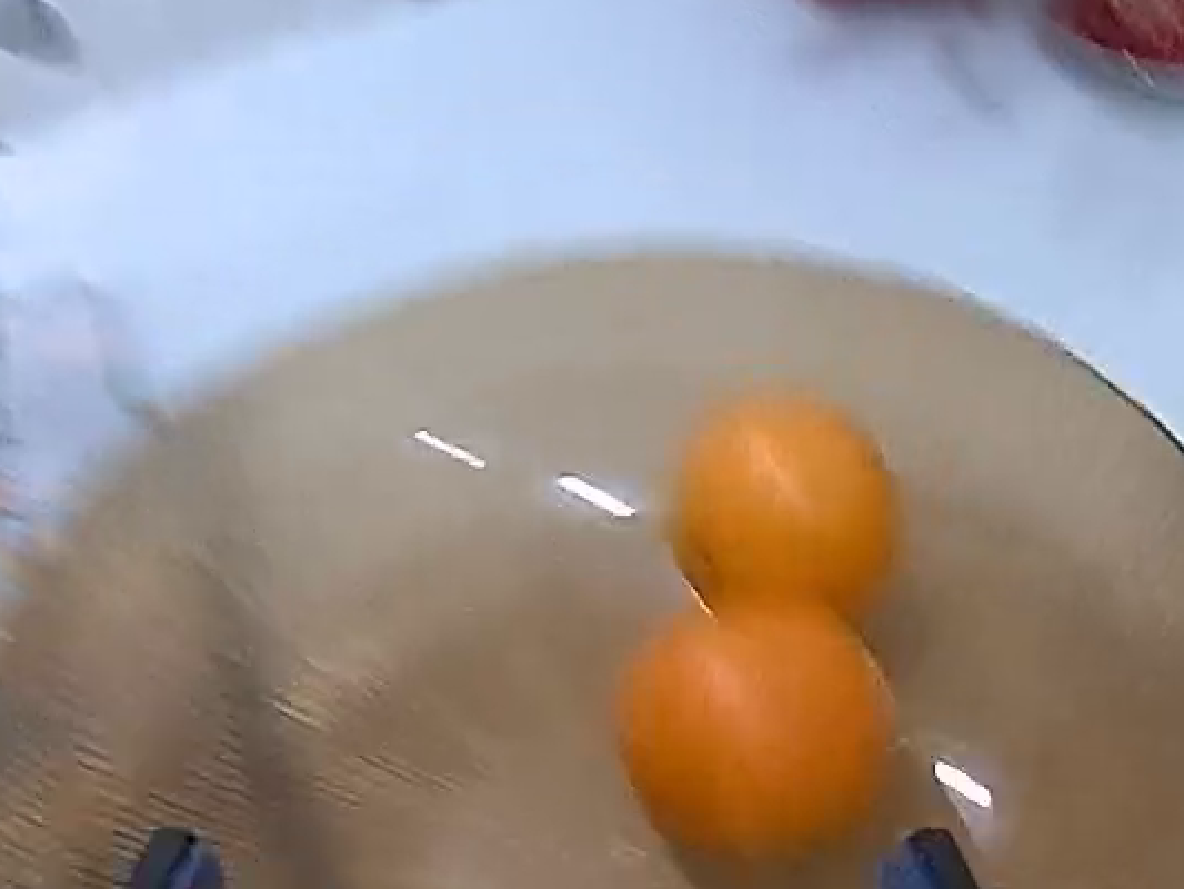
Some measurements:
Input: Check whether the width of the orange seen at 756,718 is under 30 millimetres.
Output: No.
